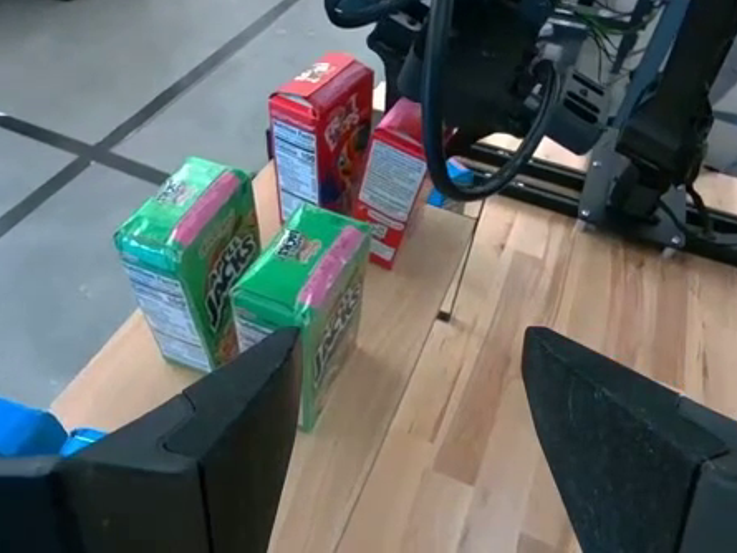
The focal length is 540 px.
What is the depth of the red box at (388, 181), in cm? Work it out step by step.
Actual size ≈ 3.8 cm
Edge pixels: (364, 176), (420, 189)
Size in pixels = √((420 − 364)² + (189 − 176)²) = 57 px
Distance = focal length × actual size ÷ size in pixels = 540 × 3.8 ÷ 57 = 36.0 cm
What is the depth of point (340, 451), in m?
0.322
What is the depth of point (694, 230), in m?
0.651
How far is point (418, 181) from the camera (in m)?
0.348
